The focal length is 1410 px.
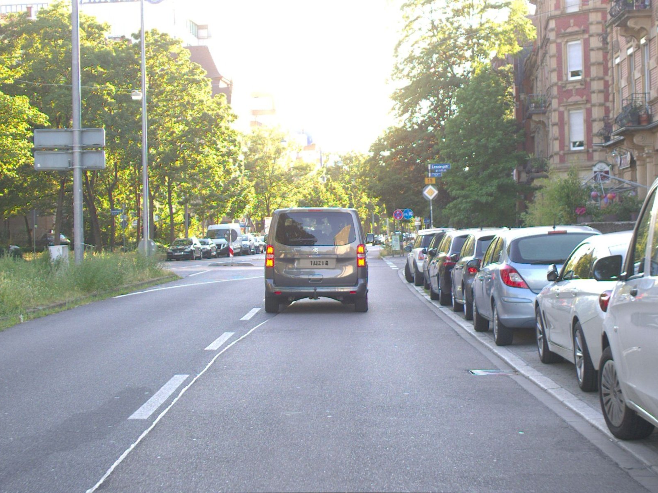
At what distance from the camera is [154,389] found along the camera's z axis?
1328cm

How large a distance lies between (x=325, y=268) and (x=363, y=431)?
13831 mm

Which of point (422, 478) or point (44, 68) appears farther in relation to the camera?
point (44, 68)

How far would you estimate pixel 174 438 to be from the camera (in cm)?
1018

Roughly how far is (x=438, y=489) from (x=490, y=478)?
61 cm

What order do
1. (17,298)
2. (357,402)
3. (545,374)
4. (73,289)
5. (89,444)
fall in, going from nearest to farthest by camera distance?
(89,444)
(357,402)
(545,374)
(17,298)
(73,289)

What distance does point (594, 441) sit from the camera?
1017cm

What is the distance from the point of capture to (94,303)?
27.7 m

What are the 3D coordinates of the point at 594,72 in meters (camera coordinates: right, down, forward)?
(13.44, -8.77, 71.36)

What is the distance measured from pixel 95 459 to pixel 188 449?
710 mm

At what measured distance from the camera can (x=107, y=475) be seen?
8.63 m

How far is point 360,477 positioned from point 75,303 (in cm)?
1849

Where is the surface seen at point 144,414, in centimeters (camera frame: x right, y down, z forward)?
(-149, 135, 1137)

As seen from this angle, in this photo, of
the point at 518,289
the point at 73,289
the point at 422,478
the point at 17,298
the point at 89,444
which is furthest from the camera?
the point at 73,289

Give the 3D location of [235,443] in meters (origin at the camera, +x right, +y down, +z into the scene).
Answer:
(-0.65, 1.37, 9.86)

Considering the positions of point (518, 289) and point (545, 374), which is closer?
point (545, 374)

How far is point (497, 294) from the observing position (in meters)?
19.0

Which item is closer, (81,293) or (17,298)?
(17,298)

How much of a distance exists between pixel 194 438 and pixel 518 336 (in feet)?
26.8

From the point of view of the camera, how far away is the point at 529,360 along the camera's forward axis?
16.0m

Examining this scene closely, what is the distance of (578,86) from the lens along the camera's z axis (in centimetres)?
7244

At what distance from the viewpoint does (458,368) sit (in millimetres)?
15398

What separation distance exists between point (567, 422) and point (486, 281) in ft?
29.5
